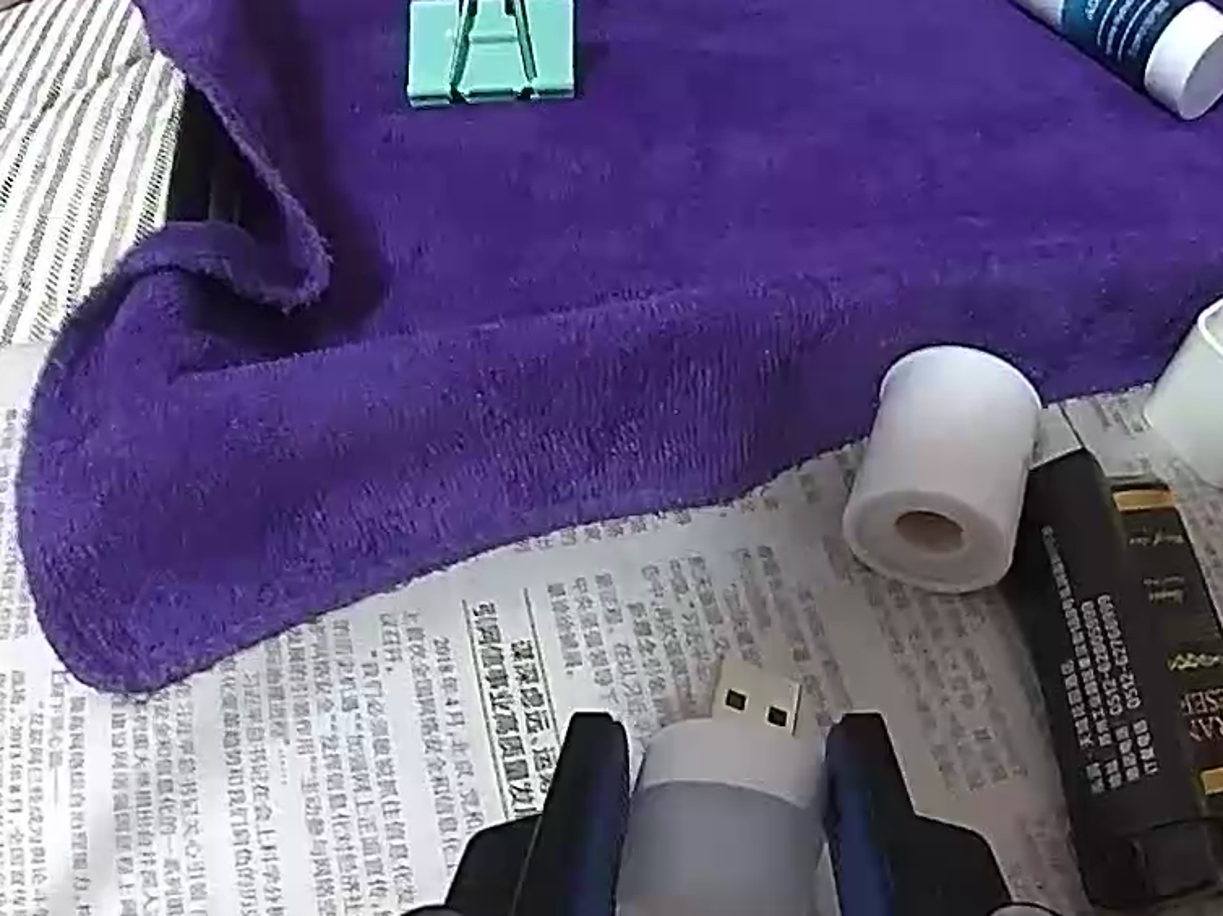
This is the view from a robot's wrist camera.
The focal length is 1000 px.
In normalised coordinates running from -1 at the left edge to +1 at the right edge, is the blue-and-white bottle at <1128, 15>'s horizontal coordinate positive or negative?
positive
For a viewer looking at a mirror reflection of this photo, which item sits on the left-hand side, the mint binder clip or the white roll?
the white roll
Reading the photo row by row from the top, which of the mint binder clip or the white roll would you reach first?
the mint binder clip
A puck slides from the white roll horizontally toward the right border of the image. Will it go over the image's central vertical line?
no
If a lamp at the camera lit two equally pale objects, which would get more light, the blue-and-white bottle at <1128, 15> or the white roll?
the white roll
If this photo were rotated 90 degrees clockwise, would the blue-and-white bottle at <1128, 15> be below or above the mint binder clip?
below
